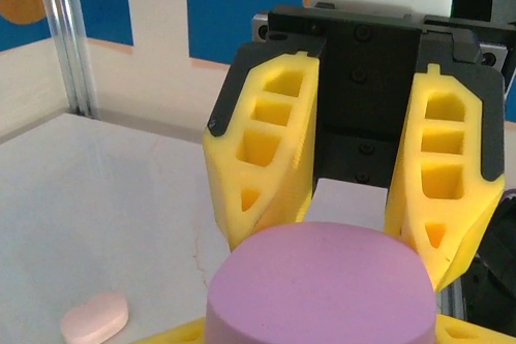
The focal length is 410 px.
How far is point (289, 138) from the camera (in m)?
0.106
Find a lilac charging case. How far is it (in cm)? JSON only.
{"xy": [321, 320], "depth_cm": 6.2}
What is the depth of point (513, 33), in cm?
13.6
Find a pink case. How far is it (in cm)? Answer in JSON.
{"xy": [93, 322], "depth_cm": 37.4}
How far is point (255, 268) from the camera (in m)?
0.074
